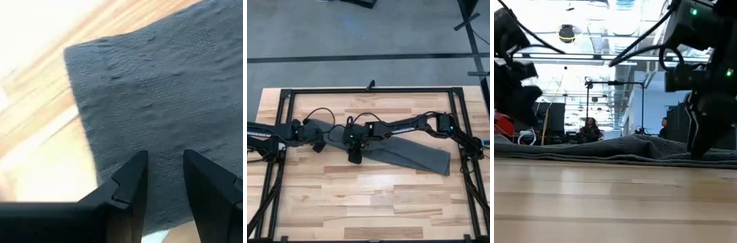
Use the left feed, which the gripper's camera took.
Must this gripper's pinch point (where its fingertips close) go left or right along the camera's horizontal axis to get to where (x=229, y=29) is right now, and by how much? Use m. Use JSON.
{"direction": "right", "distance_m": 0.039}

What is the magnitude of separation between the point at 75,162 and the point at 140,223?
0.283 feet

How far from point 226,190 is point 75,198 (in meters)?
0.11

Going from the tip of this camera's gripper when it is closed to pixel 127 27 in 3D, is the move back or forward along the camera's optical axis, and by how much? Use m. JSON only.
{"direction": "forward", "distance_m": 0.046}

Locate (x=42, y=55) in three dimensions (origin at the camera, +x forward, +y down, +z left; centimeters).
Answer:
(17.5, -5.1, 5.9)

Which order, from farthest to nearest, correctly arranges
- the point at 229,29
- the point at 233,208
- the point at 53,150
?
the point at 53,150, the point at 229,29, the point at 233,208

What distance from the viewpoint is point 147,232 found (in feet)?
0.39

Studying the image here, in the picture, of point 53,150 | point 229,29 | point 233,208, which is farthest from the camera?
point 53,150

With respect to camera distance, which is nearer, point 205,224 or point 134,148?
point 205,224

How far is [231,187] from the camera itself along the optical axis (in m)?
0.06

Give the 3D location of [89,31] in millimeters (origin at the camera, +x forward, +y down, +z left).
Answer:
(163, -66, 23)

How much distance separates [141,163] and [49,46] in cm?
13.0

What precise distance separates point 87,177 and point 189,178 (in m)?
0.08

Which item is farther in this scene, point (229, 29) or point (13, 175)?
point (13, 175)

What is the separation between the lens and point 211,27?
0.403 feet

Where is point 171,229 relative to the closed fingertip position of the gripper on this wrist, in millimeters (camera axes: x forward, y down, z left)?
(11, 40, -4)

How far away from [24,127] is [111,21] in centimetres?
10.0

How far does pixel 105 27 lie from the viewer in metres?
0.16

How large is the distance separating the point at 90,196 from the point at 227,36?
11.4cm

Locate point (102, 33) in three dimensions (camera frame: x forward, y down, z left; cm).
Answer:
(15.9, -6.3, 1.3)

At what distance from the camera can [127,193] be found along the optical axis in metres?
0.06

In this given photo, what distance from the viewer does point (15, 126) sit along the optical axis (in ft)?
0.57

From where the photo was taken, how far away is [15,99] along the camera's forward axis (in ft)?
0.58

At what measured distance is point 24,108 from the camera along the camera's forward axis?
173 millimetres

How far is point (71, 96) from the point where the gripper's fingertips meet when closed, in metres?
0.09

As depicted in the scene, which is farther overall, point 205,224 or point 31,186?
point 31,186

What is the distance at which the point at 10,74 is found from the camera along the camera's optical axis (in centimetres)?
18.2
